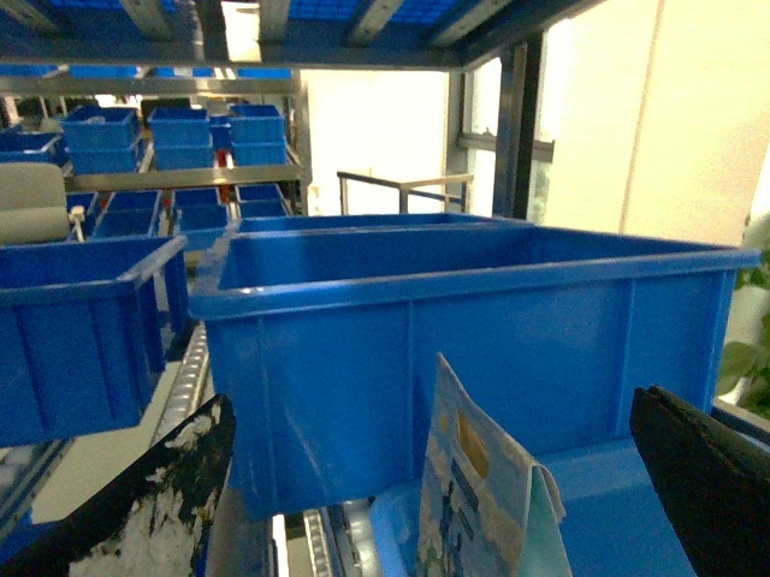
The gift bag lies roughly 13.4 centimetres from the fingertips.
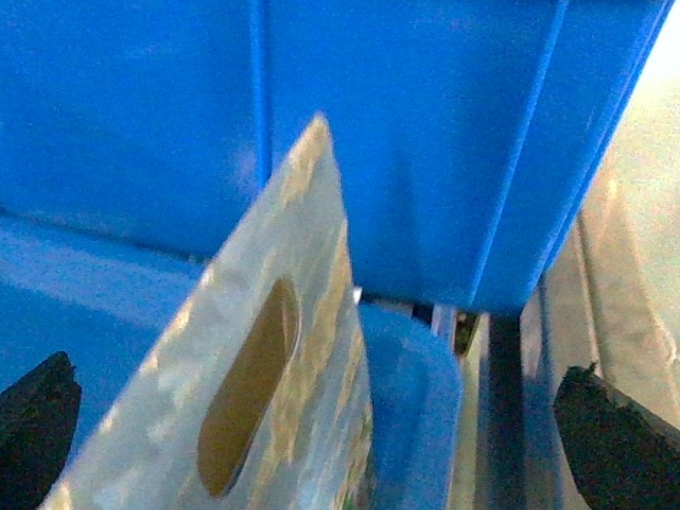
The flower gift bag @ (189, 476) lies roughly 2.9 centimetres from the fingertips.
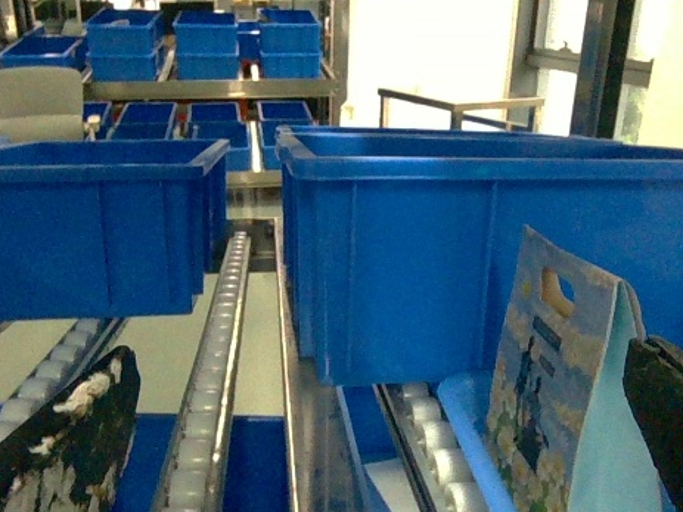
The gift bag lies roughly 22.5 centimetres from the fingertips.
